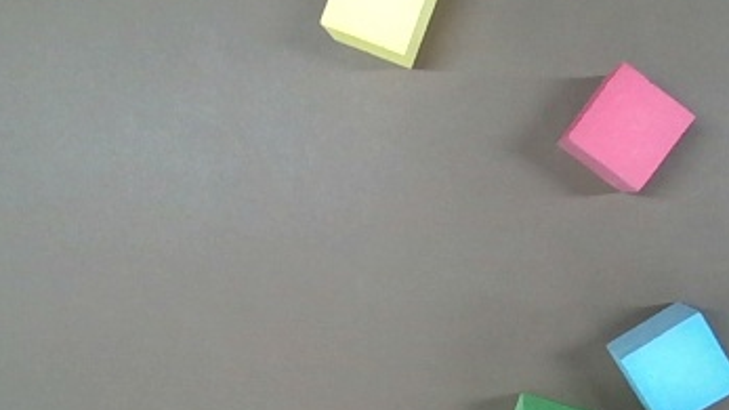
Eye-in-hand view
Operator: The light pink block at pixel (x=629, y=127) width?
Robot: around 6.2cm
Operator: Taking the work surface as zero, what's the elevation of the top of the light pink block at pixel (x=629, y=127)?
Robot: around 6.0cm
